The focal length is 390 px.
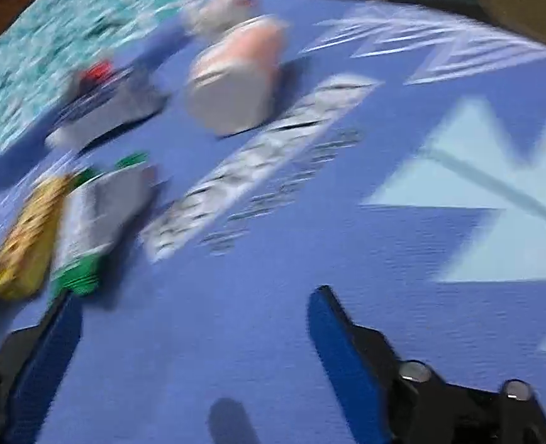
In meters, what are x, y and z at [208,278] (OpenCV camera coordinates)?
(-0.031, 0.028, 0.190)

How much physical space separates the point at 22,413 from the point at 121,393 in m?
0.114

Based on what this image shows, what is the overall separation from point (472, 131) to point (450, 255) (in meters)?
0.070

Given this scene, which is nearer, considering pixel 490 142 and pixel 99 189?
pixel 490 142

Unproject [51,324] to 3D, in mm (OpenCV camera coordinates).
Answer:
(-54, 27, 83)

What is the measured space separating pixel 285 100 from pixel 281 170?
71 mm

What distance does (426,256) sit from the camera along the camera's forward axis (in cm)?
14.9

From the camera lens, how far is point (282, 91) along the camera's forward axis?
274 millimetres

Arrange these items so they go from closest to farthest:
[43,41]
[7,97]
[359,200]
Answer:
[359,200] < [7,97] < [43,41]

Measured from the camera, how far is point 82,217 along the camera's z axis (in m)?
0.224

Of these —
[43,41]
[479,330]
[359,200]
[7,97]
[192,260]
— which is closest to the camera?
[479,330]

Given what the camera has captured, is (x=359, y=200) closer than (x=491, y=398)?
No

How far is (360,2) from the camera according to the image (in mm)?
318

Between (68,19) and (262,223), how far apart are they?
5.966 feet

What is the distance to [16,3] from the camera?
1560 millimetres

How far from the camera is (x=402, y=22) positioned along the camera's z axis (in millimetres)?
257

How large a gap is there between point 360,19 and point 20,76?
1.424 metres

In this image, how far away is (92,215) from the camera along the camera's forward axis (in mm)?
218

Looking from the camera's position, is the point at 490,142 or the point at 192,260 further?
the point at 192,260

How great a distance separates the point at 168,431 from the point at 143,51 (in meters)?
0.483

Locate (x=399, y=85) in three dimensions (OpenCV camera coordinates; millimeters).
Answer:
(80, -80, 218)

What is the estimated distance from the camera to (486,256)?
136mm

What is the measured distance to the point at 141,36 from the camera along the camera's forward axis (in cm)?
57.8
